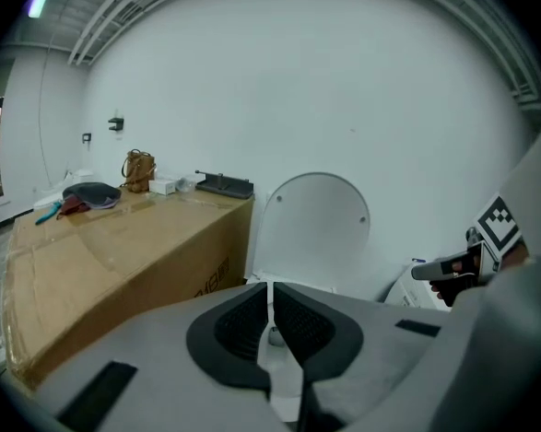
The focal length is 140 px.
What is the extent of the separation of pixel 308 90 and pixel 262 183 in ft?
1.598

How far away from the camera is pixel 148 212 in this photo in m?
0.338

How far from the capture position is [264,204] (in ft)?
2.264

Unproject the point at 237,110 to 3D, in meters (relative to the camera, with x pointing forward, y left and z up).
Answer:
(0.568, 0.160, 0.513)

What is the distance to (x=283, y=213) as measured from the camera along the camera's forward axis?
440 mm

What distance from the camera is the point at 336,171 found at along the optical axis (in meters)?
0.576

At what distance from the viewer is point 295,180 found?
41.5 centimetres

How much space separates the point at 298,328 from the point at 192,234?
282 millimetres

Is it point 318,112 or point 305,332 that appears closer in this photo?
point 305,332

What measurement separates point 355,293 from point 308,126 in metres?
0.988

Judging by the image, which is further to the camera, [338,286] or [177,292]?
[338,286]

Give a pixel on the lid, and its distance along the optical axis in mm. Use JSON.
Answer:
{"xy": [315, 227], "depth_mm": 432}

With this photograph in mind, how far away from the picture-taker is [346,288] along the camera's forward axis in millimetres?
747

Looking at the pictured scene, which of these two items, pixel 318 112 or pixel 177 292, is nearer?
pixel 177 292

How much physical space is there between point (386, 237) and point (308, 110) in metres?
0.743

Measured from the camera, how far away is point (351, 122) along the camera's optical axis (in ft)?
1.618

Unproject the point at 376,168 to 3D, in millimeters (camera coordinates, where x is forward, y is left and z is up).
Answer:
(532, -487, 220)

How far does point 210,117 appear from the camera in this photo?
599 mm
